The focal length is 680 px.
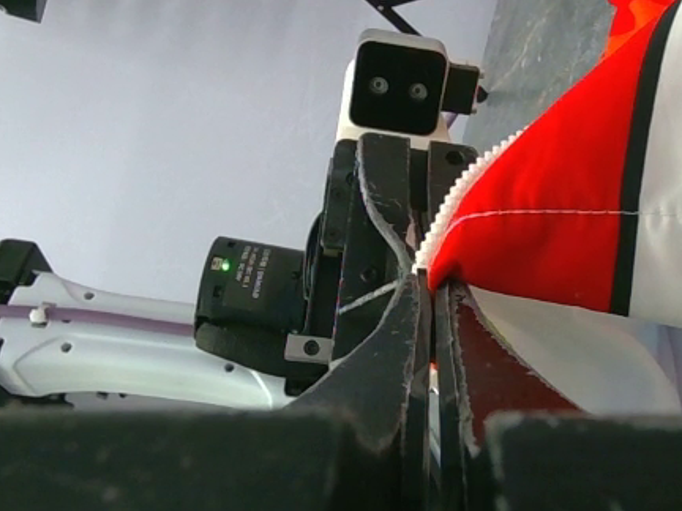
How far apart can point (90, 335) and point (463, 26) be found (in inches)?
25.40

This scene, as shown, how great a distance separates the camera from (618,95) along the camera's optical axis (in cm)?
14.4

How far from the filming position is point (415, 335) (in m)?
0.10

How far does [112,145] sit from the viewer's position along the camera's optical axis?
34.59 inches

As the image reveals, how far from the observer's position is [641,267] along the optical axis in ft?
0.48

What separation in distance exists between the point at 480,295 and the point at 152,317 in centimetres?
30.8

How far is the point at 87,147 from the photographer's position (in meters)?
0.88

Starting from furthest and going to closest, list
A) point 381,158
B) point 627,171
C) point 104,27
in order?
point 104,27 → point 381,158 → point 627,171

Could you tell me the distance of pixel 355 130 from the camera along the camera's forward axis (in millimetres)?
315

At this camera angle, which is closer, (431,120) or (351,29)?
(431,120)

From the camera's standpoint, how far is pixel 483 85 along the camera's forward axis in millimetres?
795

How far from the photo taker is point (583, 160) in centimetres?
14.4

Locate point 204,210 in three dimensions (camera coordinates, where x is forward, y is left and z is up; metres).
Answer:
(0.894, 0.168, 0.058)

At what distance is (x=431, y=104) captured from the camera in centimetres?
30.7

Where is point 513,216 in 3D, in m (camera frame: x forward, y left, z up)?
(0.145, -0.038, 0.008)

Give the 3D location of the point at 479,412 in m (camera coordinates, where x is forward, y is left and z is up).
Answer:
(0.075, -0.015, -0.017)

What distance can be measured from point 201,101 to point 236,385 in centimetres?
55.1

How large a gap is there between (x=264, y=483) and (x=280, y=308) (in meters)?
0.31

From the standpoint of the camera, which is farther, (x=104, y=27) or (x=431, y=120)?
(x=104, y=27)

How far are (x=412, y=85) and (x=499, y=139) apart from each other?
1.308ft

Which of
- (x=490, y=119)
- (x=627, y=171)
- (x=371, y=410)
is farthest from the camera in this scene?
(x=490, y=119)

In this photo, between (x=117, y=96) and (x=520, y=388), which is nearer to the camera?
(x=520, y=388)

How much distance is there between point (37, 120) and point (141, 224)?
173mm
